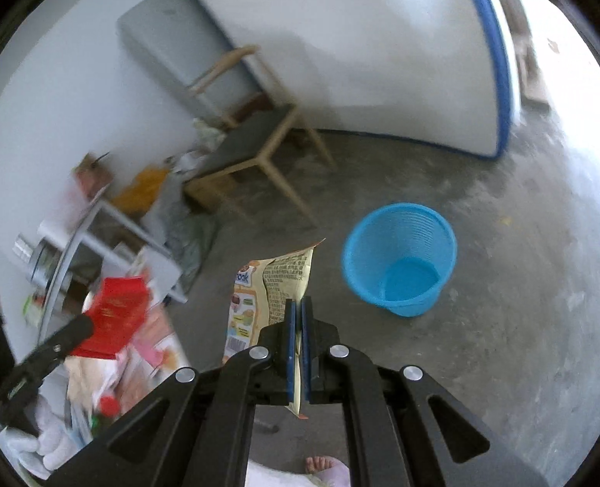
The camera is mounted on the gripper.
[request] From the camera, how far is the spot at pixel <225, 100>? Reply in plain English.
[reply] 143.8 cm.
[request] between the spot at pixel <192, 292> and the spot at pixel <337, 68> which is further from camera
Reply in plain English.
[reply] It would be the spot at pixel <192, 292>.
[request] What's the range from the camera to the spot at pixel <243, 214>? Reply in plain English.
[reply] 110.4 cm, roughly.
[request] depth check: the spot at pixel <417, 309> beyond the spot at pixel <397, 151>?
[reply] no
